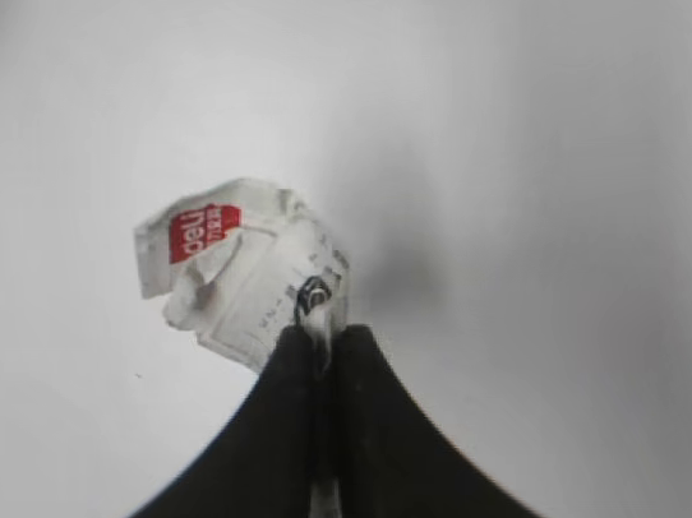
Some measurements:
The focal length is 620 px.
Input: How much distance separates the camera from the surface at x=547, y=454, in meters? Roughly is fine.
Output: 0.22 meters
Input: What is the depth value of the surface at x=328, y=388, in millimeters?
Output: 113 millimeters
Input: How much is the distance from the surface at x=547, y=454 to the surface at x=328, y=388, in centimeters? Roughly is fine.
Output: 14 centimeters
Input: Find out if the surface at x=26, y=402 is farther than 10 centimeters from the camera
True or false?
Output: true
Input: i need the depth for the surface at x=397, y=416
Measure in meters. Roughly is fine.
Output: 0.09 meters
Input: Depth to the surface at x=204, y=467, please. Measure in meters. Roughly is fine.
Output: 0.07 meters
